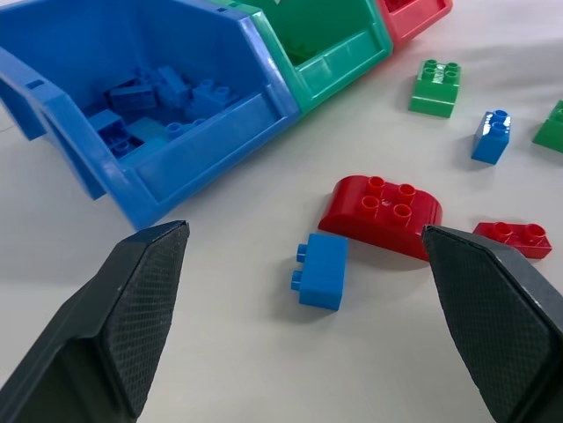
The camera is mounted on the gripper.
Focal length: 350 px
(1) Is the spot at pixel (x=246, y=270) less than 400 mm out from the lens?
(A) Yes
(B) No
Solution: A
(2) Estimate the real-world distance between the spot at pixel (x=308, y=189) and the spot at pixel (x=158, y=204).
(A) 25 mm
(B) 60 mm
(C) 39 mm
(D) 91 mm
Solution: D
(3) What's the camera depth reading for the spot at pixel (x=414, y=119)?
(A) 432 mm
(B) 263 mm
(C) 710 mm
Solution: B
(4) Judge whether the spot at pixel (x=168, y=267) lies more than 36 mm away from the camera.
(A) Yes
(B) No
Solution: A
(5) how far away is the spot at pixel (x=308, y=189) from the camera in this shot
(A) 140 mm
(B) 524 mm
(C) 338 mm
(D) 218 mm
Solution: D
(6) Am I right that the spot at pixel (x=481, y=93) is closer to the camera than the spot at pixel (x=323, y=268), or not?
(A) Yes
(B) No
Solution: B
